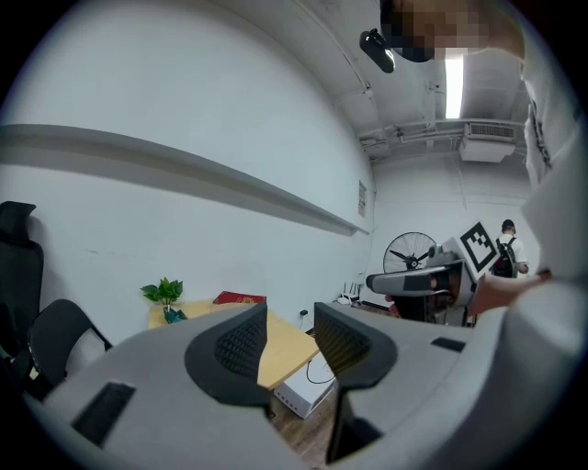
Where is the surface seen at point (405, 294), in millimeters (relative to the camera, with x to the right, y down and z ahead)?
(142, 76, 140)

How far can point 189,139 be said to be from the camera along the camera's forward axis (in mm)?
470

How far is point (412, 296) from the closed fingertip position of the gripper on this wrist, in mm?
163

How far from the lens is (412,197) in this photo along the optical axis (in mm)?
2198

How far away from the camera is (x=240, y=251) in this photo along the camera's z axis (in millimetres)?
876

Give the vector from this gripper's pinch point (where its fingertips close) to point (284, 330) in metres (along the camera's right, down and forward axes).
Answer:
(-0.052, 0.405, 0.479)

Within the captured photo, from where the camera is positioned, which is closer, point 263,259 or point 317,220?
point 263,259

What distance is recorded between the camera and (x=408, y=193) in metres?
2.264

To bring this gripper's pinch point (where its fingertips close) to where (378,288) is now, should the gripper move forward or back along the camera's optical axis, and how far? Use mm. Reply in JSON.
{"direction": "forward", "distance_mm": 52}

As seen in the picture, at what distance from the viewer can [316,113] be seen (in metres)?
1.186

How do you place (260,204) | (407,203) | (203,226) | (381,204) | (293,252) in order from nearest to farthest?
(203,226) < (260,204) < (293,252) < (407,203) < (381,204)

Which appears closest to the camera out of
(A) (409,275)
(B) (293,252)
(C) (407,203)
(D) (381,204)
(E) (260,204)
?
(A) (409,275)

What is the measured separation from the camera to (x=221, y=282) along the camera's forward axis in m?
0.789

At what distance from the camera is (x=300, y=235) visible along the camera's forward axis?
4.311 feet

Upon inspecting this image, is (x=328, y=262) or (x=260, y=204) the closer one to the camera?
(x=260, y=204)

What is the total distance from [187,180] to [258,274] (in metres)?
0.762

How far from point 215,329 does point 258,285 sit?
1.000 m

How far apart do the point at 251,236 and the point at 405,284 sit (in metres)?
0.904

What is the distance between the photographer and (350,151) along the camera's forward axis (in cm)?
182.4

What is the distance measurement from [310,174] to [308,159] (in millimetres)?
139

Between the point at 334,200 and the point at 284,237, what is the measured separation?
71.6 cm

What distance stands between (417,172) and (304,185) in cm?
284.9

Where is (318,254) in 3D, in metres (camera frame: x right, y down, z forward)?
(0.281, 0.226, 1.548)

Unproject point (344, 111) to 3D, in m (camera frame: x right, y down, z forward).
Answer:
(0.797, -1.954, 1.685)

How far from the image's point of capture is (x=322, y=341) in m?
0.093

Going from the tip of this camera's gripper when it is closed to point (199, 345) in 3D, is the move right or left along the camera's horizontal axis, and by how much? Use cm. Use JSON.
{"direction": "left", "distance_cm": 5.5}
